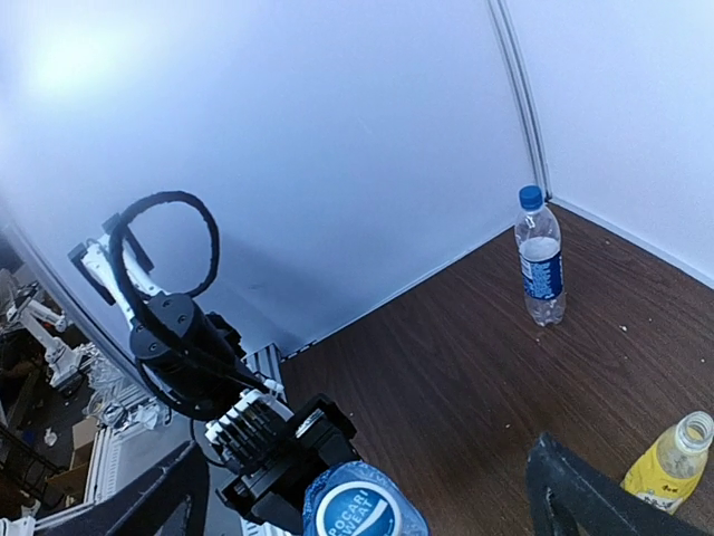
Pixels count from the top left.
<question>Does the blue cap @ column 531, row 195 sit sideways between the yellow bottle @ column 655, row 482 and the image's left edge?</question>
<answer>yes</answer>
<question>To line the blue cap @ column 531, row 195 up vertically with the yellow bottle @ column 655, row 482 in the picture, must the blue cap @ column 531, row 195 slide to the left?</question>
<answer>no</answer>
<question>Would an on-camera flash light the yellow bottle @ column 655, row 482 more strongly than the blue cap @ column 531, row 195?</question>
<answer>yes</answer>
